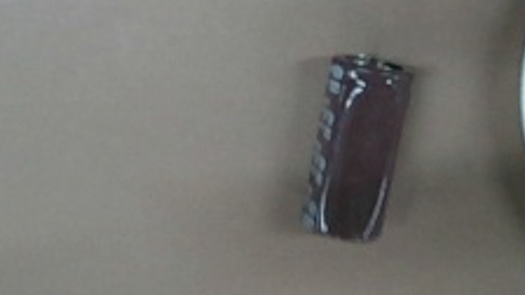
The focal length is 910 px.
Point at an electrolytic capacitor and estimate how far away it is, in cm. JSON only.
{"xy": [359, 146], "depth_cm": 31.6}
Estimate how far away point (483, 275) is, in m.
0.34
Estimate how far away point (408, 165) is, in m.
0.34
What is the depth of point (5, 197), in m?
0.34
